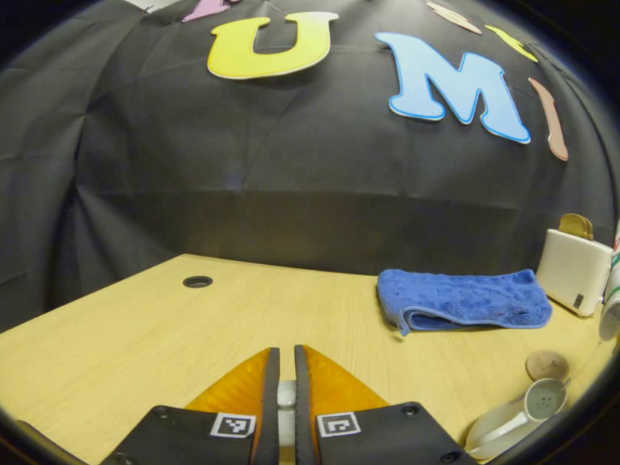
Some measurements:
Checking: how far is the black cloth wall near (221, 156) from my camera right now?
The estimated depth of the black cloth wall near (221, 156) from the camera is 46.7 cm.
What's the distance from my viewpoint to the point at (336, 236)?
Measured from the camera, the point at (336, 236) is 47.9 cm away.
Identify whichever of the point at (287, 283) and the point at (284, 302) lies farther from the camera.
Of the point at (287, 283) and the point at (284, 302), the more remote from the camera is the point at (287, 283).
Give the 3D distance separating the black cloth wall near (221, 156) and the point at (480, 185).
The Euclidean distance from the black cloth wall near (221, 156) to the point at (480, 185) measures 56.3 cm.
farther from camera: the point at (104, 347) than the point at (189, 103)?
nope
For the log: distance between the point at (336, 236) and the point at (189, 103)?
From the point at (336, 236) to the point at (189, 103) it is 49.5 cm.
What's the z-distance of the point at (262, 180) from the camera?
The photo places the point at (262, 180) at a depth of 47.0 cm.
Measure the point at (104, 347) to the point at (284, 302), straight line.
The distance from the point at (104, 347) to the point at (284, 302) is 27.1 cm.
